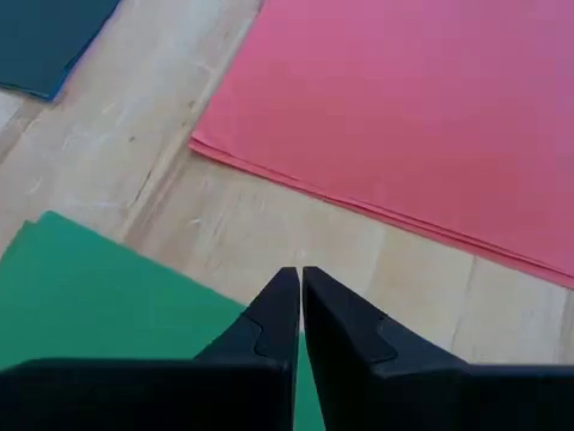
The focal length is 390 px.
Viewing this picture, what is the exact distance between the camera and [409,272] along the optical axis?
202mm

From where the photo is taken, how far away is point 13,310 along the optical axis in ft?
0.605

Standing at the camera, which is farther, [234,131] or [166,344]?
[234,131]

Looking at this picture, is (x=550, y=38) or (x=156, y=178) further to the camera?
(x=550, y=38)

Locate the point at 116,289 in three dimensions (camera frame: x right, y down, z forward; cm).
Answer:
(-8.8, 3.8, 19.1)

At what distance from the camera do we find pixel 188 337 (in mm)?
184

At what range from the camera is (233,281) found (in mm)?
196

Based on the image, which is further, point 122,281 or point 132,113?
point 132,113

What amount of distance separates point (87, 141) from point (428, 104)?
20.7 centimetres

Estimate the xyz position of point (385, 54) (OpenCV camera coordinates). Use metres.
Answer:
(0.063, -0.103, 0.255)

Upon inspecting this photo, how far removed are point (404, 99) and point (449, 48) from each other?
5.2 centimetres

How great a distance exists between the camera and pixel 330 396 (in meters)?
0.077

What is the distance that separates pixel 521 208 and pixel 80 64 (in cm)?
28.2

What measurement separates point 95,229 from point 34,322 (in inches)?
2.18

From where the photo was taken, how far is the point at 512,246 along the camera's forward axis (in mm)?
210

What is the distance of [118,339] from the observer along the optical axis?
0.598ft

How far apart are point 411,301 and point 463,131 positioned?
0.107 m

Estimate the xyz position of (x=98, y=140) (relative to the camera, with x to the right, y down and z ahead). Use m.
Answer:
(-0.114, -0.045, 0.225)

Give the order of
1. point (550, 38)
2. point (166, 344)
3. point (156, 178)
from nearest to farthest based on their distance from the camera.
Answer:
point (166, 344)
point (156, 178)
point (550, 38)

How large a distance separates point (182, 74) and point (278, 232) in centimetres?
12.4

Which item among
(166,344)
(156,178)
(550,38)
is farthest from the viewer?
(550,38)

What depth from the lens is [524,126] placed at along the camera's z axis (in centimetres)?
23.8

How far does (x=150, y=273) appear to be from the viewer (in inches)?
7.70
